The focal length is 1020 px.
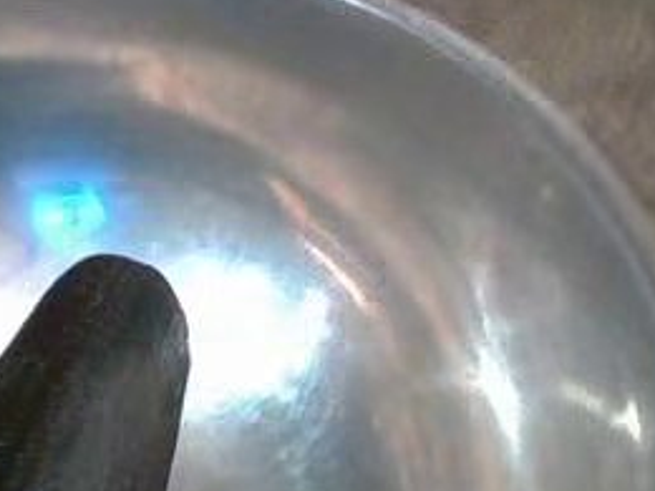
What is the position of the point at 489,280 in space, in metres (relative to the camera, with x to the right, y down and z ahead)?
(0.023, 0.005, 0.142)

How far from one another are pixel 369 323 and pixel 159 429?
66mm

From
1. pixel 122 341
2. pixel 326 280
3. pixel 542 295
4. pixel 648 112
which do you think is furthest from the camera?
pixel 648 112

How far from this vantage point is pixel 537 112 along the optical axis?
129 millimetres

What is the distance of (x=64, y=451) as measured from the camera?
2.77 inches

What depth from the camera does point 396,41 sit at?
0.459 ft

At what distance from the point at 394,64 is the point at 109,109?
0.05m

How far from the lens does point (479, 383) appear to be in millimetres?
144

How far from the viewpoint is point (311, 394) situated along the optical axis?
0.16 meters

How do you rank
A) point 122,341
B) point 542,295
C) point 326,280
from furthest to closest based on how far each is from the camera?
point 326,280, point 542,295, point 122,341

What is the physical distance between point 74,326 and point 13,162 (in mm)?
84

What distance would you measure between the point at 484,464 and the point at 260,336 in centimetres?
4.2

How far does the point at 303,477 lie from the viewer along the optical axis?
0.510ft

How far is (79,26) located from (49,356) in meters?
0.09

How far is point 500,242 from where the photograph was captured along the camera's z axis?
0.14 metres

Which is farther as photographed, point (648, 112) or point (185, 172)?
point (648, 112)

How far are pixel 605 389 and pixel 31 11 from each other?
9.7 cm

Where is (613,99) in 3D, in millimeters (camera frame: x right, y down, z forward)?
(61, -31, 217)

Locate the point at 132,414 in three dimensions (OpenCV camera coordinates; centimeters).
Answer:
(-1.6, 1.4, 8.4)

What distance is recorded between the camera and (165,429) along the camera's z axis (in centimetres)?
9.7

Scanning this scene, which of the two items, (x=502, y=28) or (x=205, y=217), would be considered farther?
(x=502, y=28)

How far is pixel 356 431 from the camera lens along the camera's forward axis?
154 millimetres

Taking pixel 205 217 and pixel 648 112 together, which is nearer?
pixel 205 217
